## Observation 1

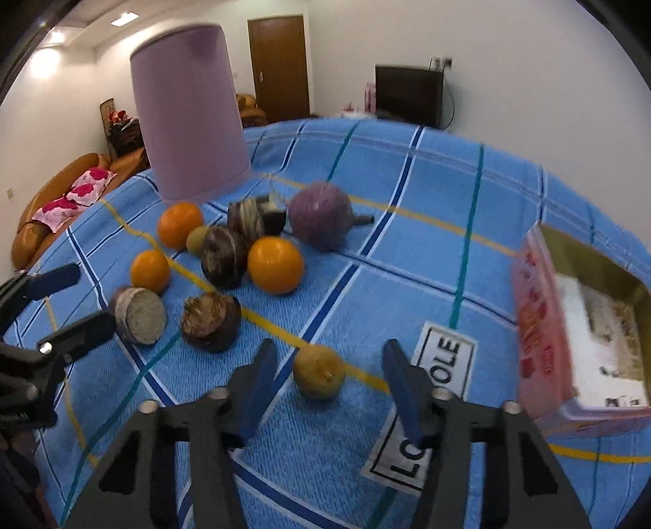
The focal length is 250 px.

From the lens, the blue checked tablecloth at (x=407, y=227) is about 21.1cm away.
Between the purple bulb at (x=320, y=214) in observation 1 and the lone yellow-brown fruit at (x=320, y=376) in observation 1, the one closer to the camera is the lone yellow-brown fruit.
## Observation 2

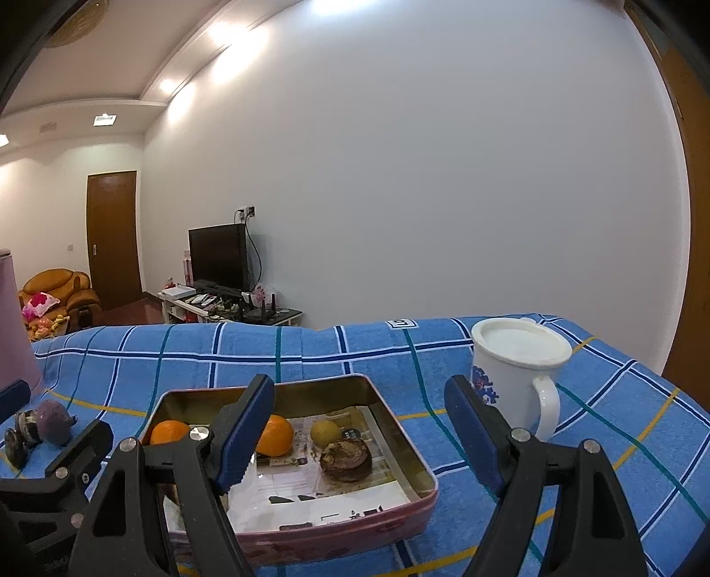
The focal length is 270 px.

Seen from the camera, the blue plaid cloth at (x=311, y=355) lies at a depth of 29.7cm.
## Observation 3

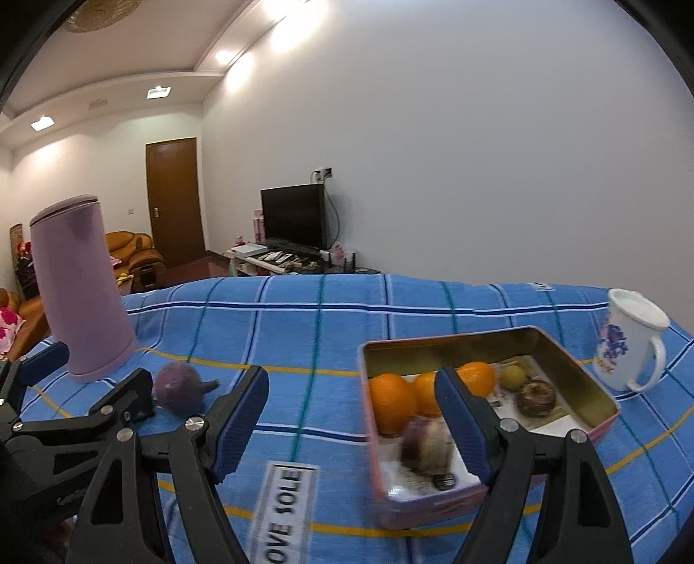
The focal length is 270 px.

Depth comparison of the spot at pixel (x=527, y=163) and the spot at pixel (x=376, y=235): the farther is the spot at pixel (x=376, y=235).
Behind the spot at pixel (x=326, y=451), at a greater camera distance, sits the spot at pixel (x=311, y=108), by 141.8cm.
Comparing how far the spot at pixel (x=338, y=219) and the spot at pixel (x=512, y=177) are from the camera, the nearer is the spot at pixel (x=512, y=177).
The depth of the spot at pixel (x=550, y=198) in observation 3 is 83.5cm.
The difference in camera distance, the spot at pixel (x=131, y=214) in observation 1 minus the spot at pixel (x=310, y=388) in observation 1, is 15.7cm.
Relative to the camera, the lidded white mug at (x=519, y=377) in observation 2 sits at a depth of 18.1cm.
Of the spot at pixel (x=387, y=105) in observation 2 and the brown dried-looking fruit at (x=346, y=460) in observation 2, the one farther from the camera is the spot at pixel (x=387, y=105) in observation 2.
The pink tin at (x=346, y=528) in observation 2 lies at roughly 10.6cm from the camera.
